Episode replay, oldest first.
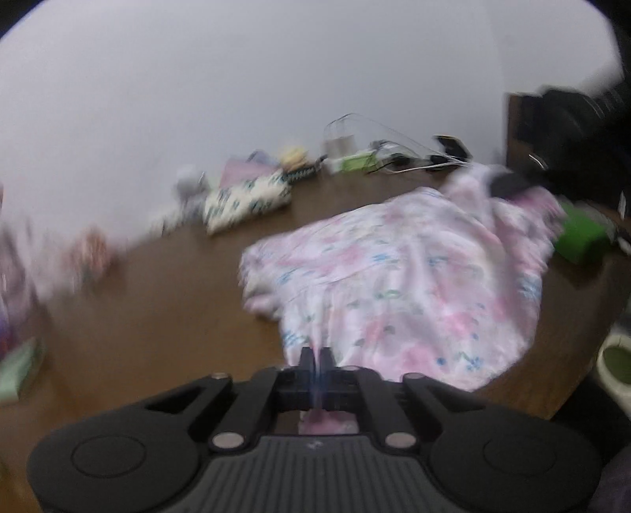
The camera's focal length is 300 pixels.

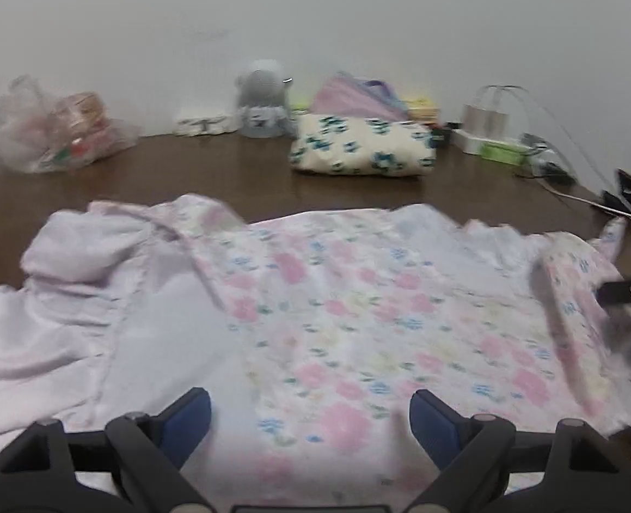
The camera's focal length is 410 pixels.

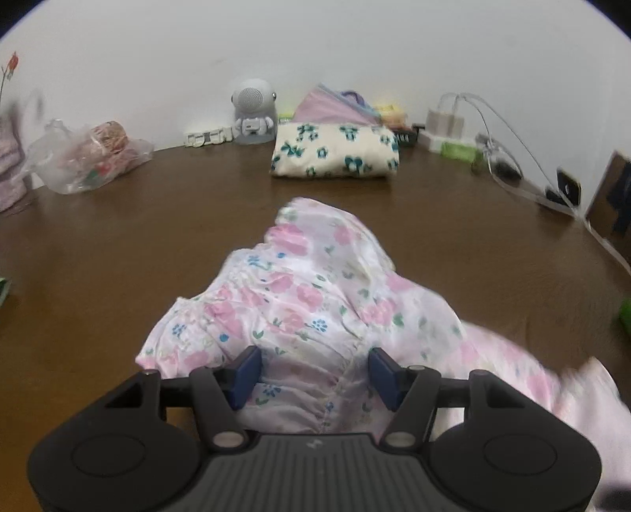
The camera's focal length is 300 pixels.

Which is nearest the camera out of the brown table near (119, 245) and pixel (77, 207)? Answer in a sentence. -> The brown table near (119, 245) is the nearer one.
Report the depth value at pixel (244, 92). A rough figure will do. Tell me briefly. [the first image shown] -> Roughly 63 centimeters.
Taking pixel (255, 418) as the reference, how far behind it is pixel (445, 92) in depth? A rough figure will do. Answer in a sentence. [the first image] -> It's 71 centimeters farther away.
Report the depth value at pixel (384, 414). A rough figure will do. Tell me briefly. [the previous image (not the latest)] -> 18 centimeters, roughly.
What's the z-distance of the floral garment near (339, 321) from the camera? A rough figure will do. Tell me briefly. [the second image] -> Roughly 24 centimeters from the viewpoint.
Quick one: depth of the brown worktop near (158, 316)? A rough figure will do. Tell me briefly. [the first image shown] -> Somewhere near 28 centimeters.
